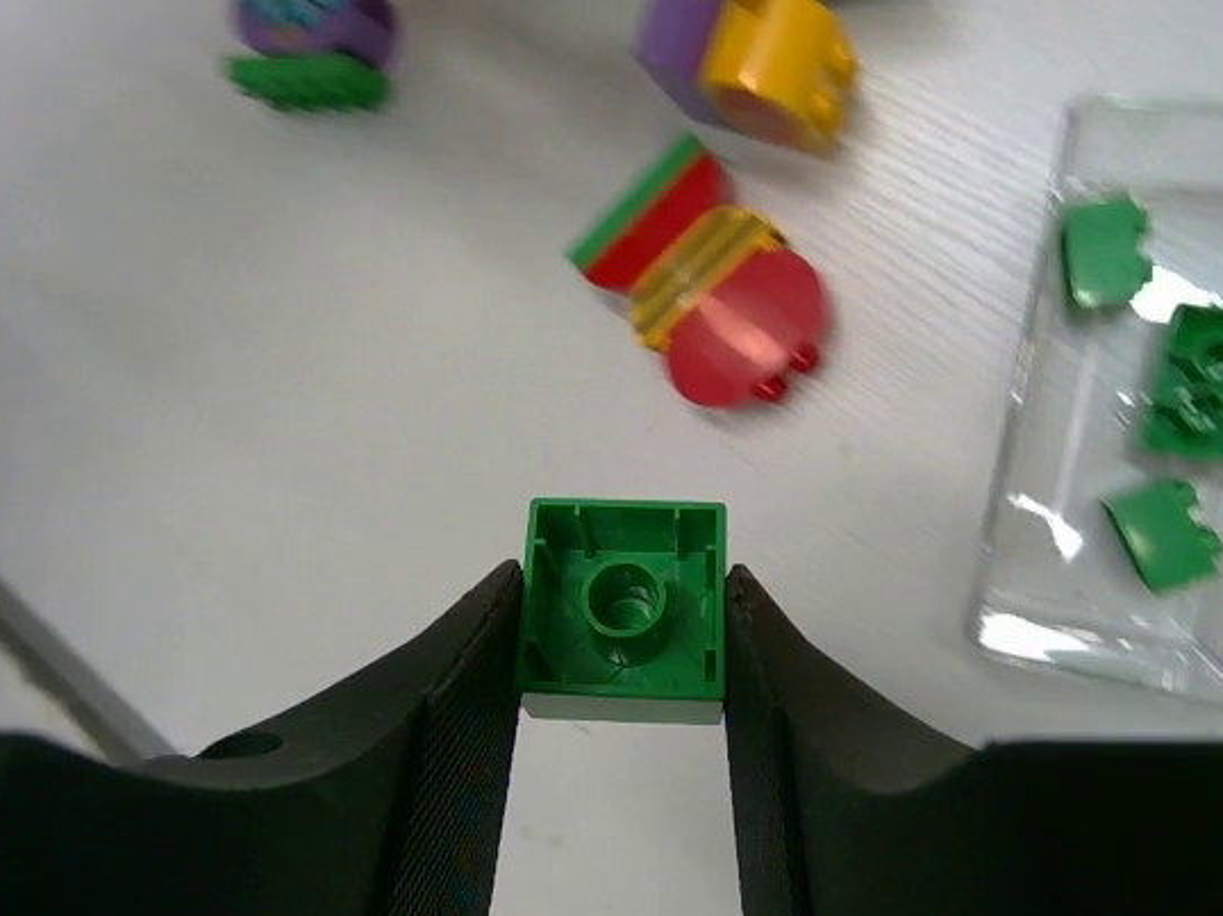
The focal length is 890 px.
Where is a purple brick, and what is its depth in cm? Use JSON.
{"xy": [685, 5], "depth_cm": 28.6}
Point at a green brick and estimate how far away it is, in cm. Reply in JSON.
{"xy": [624, 576], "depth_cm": 13.6}
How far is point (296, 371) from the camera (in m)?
0.42
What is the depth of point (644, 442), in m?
0.36
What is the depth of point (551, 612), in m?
0.14
